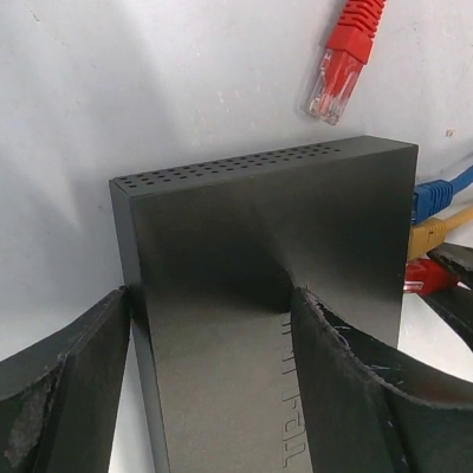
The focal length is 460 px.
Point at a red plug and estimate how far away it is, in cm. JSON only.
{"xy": [349, 44], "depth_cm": 14.7}
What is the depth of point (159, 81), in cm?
13.4
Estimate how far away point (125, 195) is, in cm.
12.1
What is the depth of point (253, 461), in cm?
16.9
